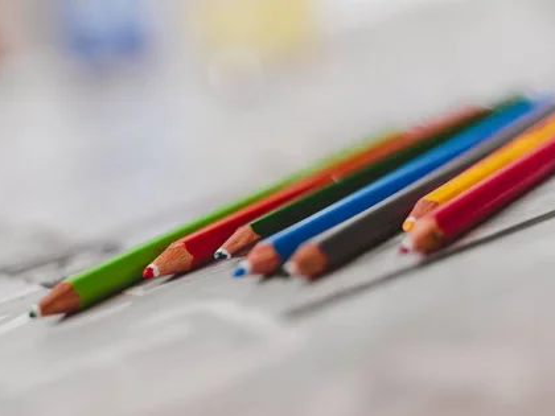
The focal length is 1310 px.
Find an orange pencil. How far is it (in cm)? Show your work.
Position in the image: (313, 181)
Edge pixels: (144, 274), (475, 107)
Size in the image = √((475 - 144)² + (274 - 107)²) = 371 px
True size ≈ 11.9 cm
Distance from the camera = focal length × true size / size in the image = 1310 × 11.9 / 371 = 42.0 cm
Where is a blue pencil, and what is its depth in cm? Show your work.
Position in the image: (378, 192)
Edge pixels: (233, 274), (550, 97)
Size in the image = √((550 - 233)² + (274 - 97)²) = 363 px
True size ≈ 11.5 cm
Distance from the camera = focal length × true size / size in the image = 1310 × 11.5 / 363 = 41.5 cm
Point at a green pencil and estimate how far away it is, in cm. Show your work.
Position in the image: (149, 250)
Edge pixels: (31, 316), (395, 131)
Size in the image = √((395 - 31)² + (316 - 131)²) = 408 px
True size ≈ 12.6 cm
Distance from the camera = focal length × true size / size in the image = 1310 × 12.6 / 408 = 40.5 cm
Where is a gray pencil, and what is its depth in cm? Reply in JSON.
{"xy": [395, 208], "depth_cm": 40.7}
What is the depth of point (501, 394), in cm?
33.3
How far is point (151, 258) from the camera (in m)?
0.414
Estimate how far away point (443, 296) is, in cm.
37.0
